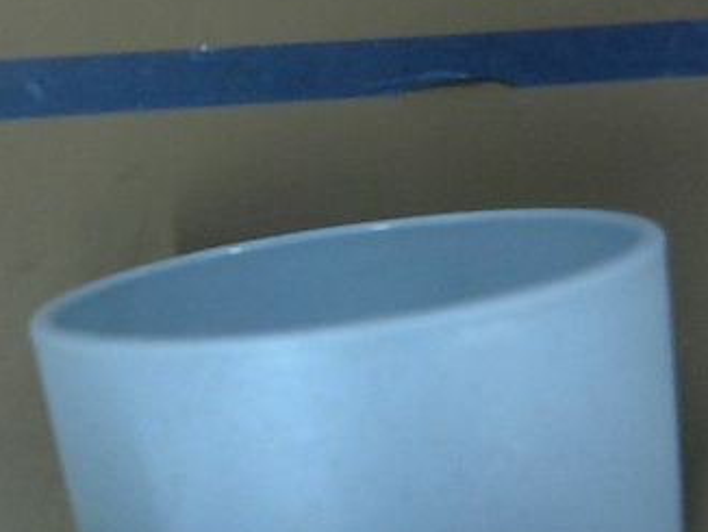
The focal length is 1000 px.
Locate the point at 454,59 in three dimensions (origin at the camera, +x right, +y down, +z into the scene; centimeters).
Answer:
(1.7, -3.5, 17.0)

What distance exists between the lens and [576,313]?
12.0 centimetres

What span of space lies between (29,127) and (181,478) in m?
0.08

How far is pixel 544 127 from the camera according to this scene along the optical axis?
174mm

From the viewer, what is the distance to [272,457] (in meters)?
0.11

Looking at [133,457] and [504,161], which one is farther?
[504,161]

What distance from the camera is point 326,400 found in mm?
105

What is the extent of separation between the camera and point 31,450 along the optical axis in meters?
0.16

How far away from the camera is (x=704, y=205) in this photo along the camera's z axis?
179 mm

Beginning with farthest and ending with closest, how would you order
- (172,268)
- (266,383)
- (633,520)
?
(172,268) → (633,520) → (266,383)

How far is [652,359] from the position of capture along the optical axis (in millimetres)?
135

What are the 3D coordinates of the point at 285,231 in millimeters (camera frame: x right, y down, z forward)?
(-11, -6, 168)

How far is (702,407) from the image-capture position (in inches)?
7.10

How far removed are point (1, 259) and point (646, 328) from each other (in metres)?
0.10

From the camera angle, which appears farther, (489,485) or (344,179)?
(344,179)

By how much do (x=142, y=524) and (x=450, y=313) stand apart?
0.04 meters

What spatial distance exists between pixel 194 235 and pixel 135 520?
2.36 inches

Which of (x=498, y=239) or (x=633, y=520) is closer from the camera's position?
(x=633, y=520)

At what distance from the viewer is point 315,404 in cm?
10.5

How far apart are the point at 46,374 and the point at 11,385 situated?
0.03m

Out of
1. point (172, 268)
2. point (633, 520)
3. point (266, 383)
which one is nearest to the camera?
point (266, 383)

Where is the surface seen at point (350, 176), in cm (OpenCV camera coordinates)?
(-0.1, -1.5, 16.9)

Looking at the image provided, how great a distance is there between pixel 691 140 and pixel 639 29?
0.02 m
